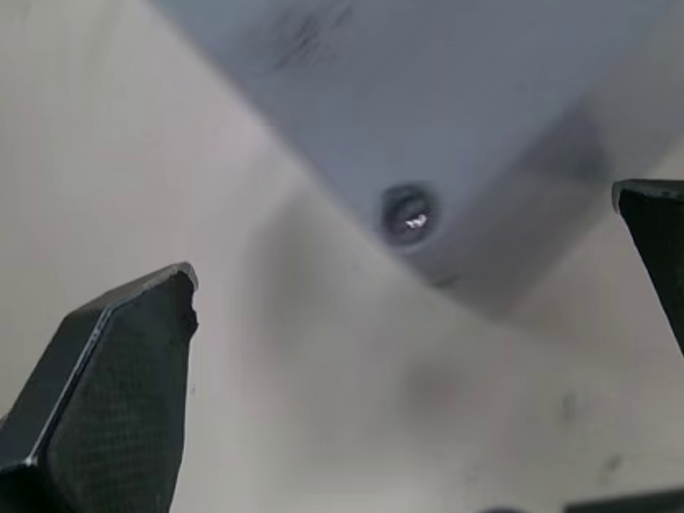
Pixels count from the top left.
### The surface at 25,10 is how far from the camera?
around 0.194m

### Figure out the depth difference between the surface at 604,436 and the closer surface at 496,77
around 0.031m

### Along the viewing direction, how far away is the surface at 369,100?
around 0.082m

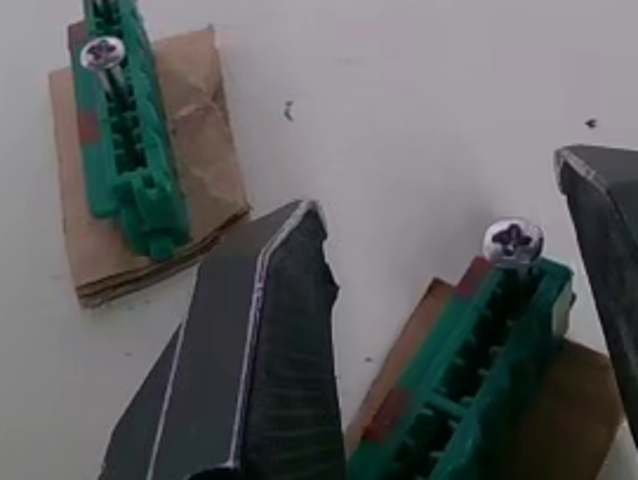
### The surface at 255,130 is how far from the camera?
around 0.139m

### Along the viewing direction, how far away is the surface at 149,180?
around 0.121m

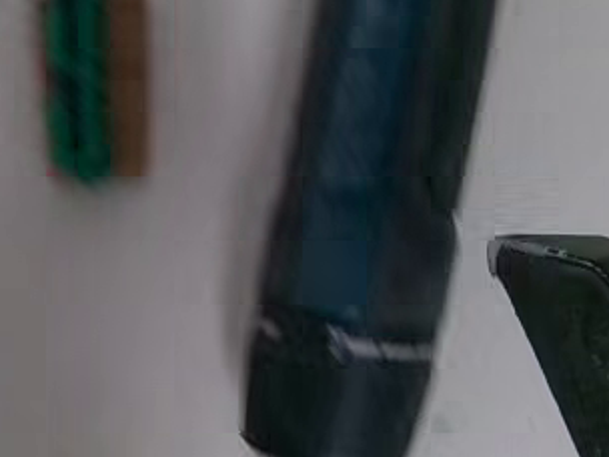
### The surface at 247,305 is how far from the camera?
around 0.181m

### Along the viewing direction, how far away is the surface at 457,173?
around 0.162m

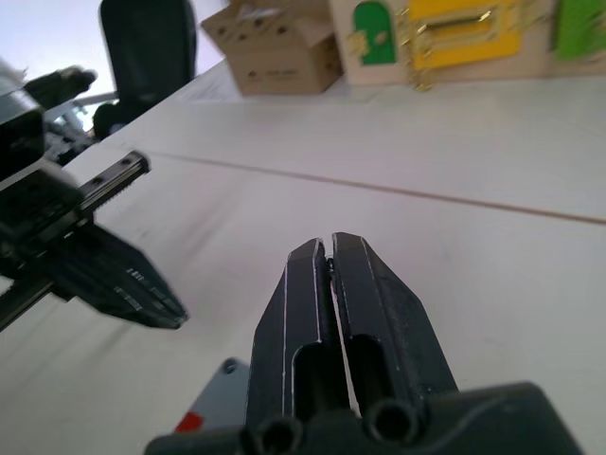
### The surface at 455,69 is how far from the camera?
around 0.394m

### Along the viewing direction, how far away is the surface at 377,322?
around 0.063m

